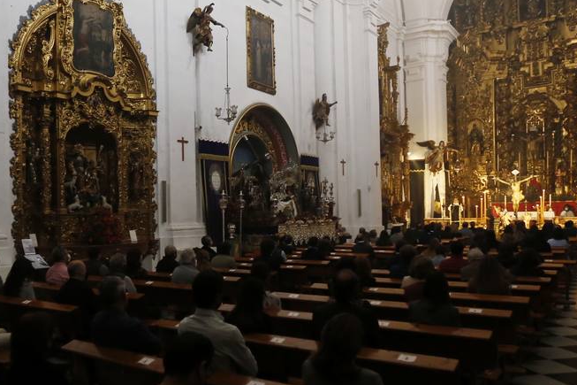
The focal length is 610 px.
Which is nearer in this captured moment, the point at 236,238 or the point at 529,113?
the point at 236,238

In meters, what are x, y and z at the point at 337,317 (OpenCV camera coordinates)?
(0.21, 0.57, 2.78)

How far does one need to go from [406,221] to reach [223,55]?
11890 mm

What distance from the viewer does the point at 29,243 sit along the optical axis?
8.40m

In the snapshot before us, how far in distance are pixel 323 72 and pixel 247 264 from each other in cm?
990

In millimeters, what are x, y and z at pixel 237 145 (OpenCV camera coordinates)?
(-1227, -1068, 14190)

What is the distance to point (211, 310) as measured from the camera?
3271 millimetres

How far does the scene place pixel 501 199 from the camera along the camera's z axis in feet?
80.7

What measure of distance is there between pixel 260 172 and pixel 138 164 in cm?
387

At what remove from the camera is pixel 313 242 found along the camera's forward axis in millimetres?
11223

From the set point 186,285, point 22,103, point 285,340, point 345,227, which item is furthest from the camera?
point 345,227

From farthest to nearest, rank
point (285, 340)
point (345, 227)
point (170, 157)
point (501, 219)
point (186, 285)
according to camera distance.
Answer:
point (501, 219)
point (345, 227)
point (170, 157)
point (186, 285)
point (285, 340)

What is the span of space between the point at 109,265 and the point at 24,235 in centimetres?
283

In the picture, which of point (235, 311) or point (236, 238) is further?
point (236, 238)

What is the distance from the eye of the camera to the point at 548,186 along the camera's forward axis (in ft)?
77.6

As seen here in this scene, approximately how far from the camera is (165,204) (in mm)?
11439

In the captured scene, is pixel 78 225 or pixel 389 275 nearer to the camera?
pixel 389 275

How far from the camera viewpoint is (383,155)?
21.9 meters

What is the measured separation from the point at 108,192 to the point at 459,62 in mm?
19504

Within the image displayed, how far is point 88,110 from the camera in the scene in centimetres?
995

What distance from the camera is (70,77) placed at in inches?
381

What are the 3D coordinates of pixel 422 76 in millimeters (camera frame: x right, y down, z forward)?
(5238, -4562, 25227)

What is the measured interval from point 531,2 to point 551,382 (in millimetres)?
22637
